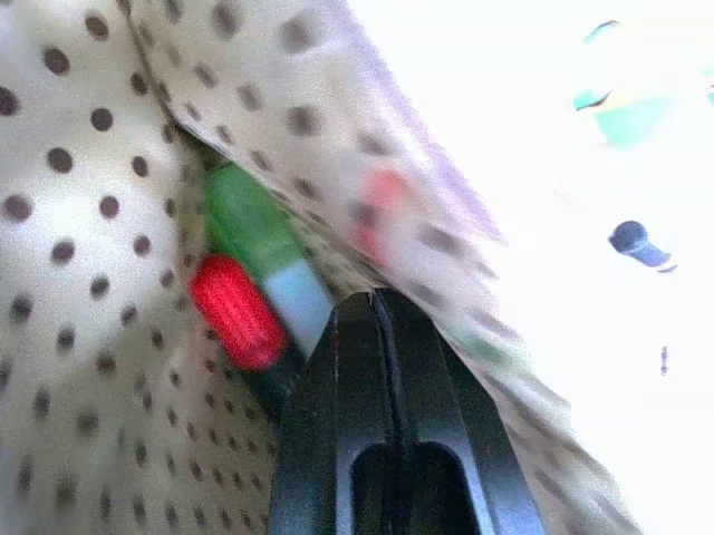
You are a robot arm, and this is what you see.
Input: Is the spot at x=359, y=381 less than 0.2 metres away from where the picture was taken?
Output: yes
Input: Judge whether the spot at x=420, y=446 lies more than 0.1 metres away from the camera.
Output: no
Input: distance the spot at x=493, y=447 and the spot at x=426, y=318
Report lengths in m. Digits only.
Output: 0.022
